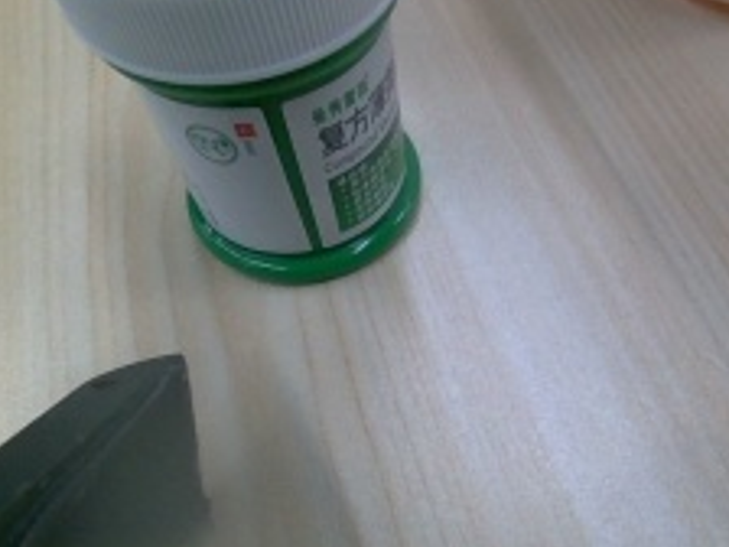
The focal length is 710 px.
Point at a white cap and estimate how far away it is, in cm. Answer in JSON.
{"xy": [196, 17], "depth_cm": 6.9}
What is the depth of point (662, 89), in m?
0.13
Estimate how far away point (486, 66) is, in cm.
13.7
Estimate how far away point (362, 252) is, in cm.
11.4
